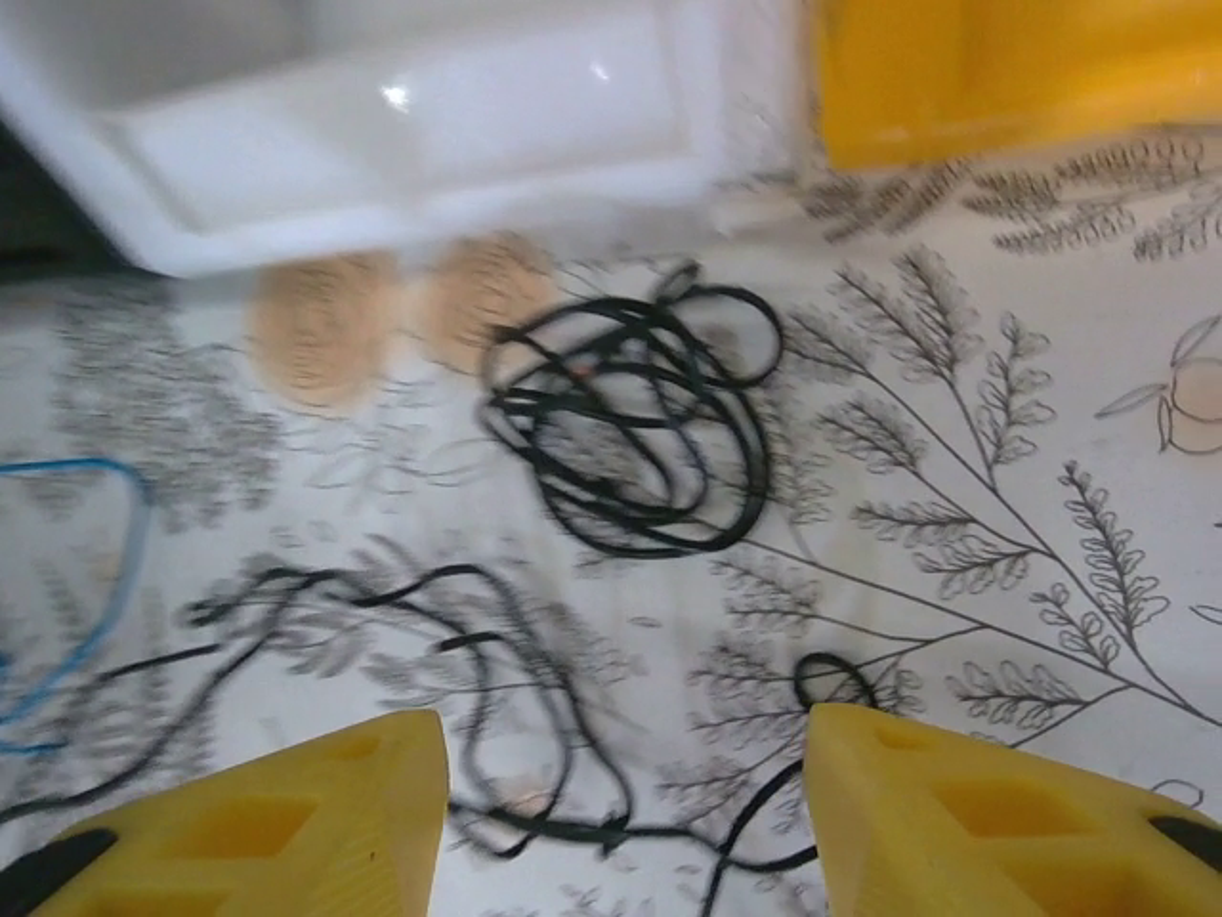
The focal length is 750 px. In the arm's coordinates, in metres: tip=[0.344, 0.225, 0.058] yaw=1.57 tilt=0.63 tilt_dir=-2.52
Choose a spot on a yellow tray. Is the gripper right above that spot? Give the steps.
Yellow tray: at (927, 81)
Going straight down, the gripper lands at: (713, 672)
Offset right in the picture: about 0.038 m
Offset up in the picture: about 0.075 m
Picture right, in the arm's axes = (cos(yaw), sin(yaw)) = (cos(1.57), sin(1.57)) = (0.001, 1.000)
Picture up, in the arm's axes = (-sin(yaw), cos(yaw)) = (-1.000, 0.001)
Move = offset right * picture right + offset up * picture up = 0.038 * (0.001, 1.000) + 0.075 * (-1.000, 0.001) = (-0.075, 0.038) m
Target = tip + move = (0.344, 0.225) + (-0.075, 0.038) = (0.269, 0.263) m
Length of the move = sqrt((-0.075)^2 + 0.038^2) = 0.084 m
Lined up (within 0.02 m)? 0.084 >= 0.02, so no
